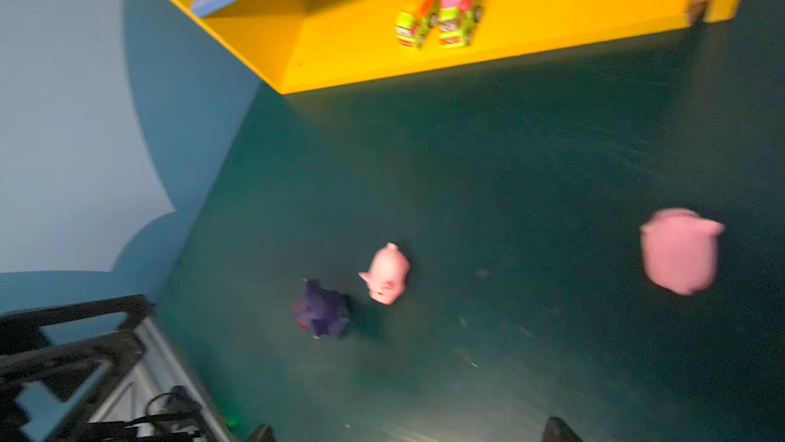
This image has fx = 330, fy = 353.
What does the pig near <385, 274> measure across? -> About 44mm.
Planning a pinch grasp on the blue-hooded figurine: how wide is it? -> About 39mm.
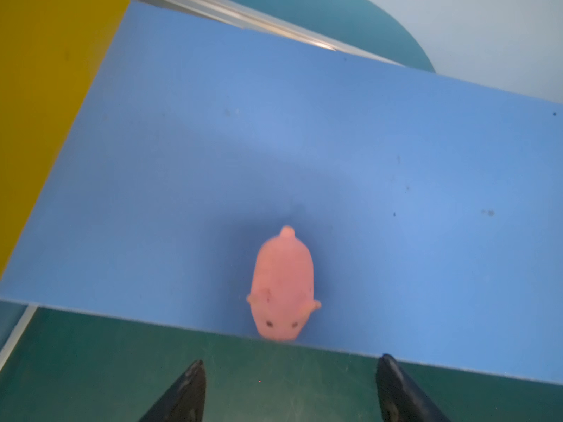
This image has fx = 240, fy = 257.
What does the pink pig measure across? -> About 29mm.
